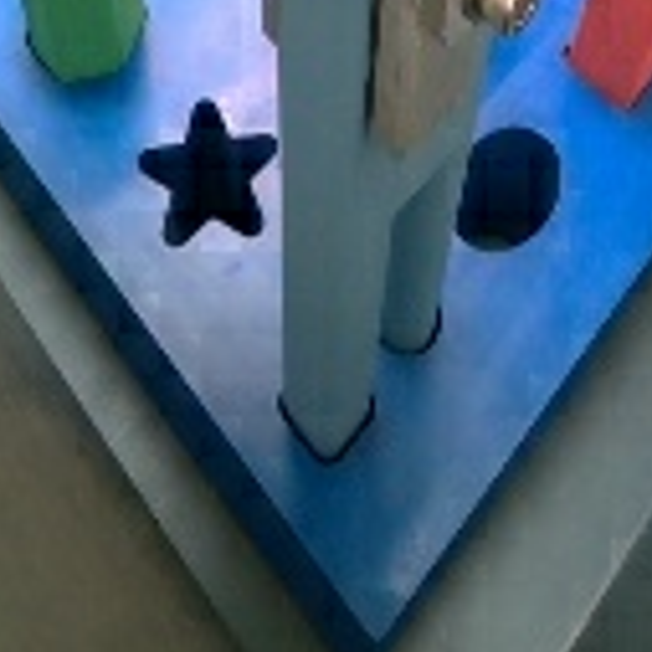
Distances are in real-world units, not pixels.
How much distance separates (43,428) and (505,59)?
0.18m

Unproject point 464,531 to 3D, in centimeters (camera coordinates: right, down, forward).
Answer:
(3.9, 4.3, 23.2)

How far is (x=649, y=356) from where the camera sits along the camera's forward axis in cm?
29.9

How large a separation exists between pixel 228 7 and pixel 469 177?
0.323 ft

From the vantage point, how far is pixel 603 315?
0.25 m

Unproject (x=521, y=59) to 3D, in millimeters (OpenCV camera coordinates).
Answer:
(70, -72, 284)

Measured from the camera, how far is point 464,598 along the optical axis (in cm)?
26.3

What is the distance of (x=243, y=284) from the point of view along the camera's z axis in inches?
9.57

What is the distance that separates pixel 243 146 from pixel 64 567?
0.11 meters

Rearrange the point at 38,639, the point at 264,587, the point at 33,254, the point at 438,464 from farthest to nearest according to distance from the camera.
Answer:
the point at 33,254
the point at 264,587
the point at 438,464
the point at 38,639

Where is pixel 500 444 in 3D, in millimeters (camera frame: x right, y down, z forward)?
(49, 24, 229)

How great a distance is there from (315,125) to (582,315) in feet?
0.41

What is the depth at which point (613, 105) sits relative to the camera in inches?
10.94

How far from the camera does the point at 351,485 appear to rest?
0.22 meters

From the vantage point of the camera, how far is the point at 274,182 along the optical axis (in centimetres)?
25.8

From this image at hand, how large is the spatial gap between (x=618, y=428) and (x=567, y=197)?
2.66 inches

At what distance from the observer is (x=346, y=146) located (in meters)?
0.15

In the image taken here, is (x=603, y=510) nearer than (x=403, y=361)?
No

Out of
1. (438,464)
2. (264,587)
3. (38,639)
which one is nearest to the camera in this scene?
(38,639)

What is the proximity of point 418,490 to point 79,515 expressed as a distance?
9.8 centimetres

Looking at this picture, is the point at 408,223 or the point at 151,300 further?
the point at 151,300

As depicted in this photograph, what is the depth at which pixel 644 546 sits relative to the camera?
0.877 ft

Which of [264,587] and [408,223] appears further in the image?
[264,587]
